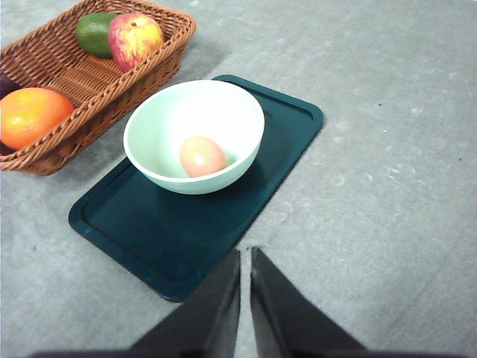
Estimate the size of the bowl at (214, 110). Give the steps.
Actual size ~ 13.1 cm
Opposite edges: (132, 114), (256, 155)
Size in pixels = sqrt((256 - 132)**2 + (155 - 114)**2) = 131 px
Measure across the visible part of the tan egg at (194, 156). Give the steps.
Actual size ~ 4.2 cm
Opposite edges: (180, 161), (220, 148)
Size in pixels = sqrt((220 - 180)**2 + (161 - 148)**2) = 42 px
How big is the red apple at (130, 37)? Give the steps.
Actual size ~ 6.5 cm
Opposite edges: (111, 51), (154, 20)
Size in pixels = sqrt((154 - 111)**2 + (51 - 20)**2) = 53 px
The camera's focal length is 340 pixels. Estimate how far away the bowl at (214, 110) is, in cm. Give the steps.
Depth = focal length * actual size / size in pixels = 340 * 13.1 / 131 = 34.0 cm
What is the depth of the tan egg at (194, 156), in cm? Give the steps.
Depth = focal length * actual size / size in pixels = 340 * 4.2 / 42 = 34.0 cm
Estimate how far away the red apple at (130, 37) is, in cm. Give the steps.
Depth = focal length * actual size / size in pixels = 340 * 6.5 / 53 = 41.7 cm
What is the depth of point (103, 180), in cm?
36.1
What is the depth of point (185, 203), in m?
0.340
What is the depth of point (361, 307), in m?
0.273
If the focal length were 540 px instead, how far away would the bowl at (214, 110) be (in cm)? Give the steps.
Depth = focal length * actual size / size in pixels = 540 * 13.1 / 131 = 54.0 cm
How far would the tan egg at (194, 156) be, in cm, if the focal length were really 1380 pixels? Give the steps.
Depth = focal length * actual size / size in pixels = 1380 * 4.2 / 42 = 138.0 cm
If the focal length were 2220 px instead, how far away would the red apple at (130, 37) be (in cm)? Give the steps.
Depth = focal length * actual size / size in pixels = 2220 * 6.5 / 53 = 272.3 cm
